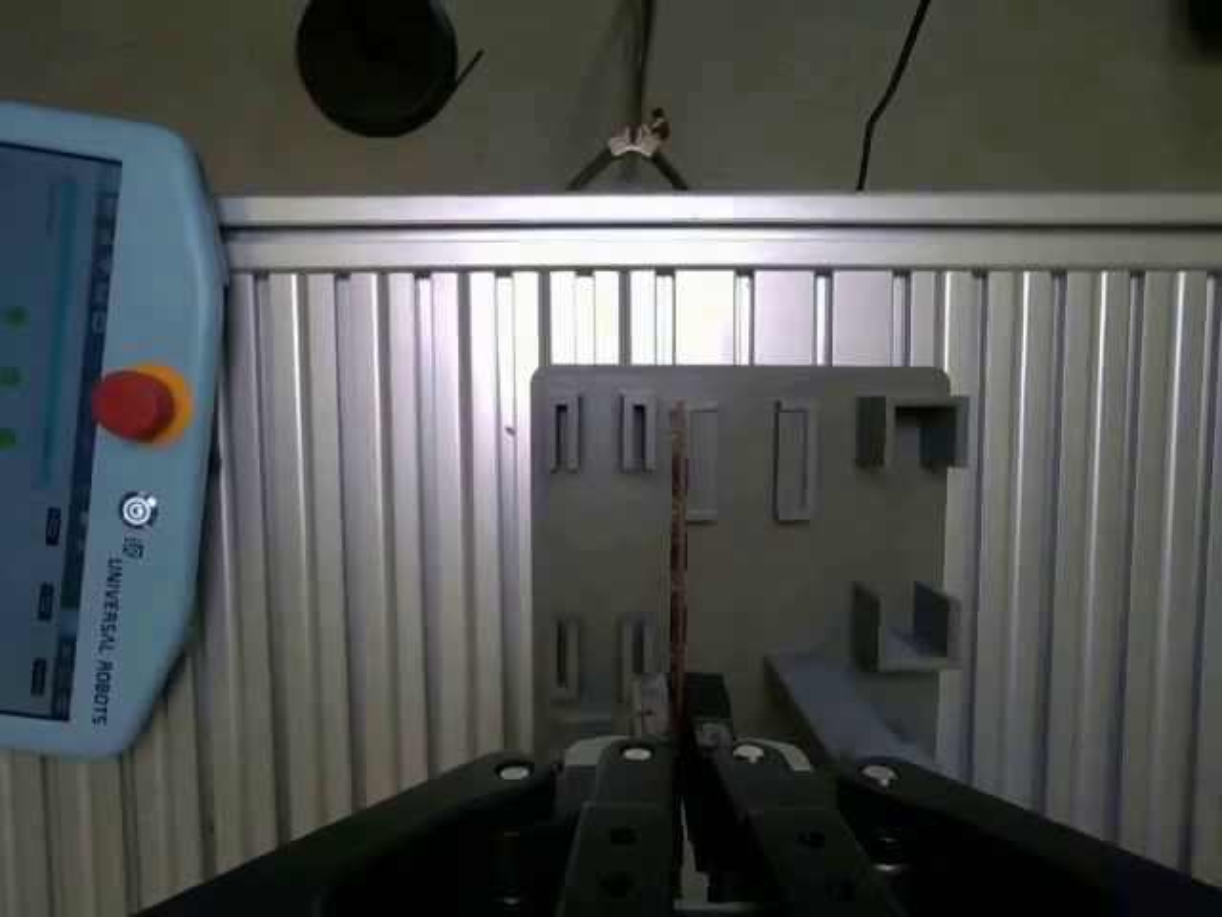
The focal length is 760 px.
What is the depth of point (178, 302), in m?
0.335
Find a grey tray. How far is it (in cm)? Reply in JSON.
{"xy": [764, 575], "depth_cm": 37.5}
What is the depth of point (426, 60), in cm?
111.8
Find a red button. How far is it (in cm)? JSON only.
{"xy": [140, 402], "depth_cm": 32.0}
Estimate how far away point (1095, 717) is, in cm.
39.1
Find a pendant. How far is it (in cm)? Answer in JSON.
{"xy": [77, 440], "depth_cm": 34.2}
